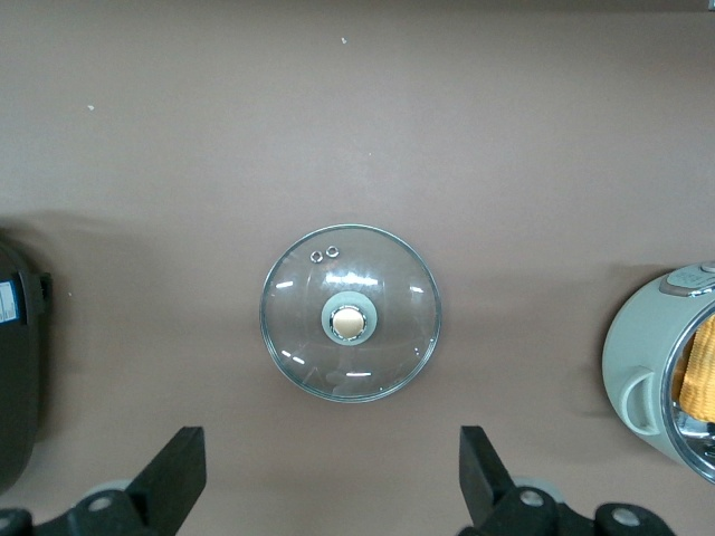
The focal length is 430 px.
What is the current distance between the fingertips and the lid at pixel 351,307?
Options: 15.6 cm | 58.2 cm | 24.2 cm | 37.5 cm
37.5 cm
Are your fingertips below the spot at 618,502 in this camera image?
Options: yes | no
no
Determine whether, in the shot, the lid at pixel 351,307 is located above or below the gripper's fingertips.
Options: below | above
above
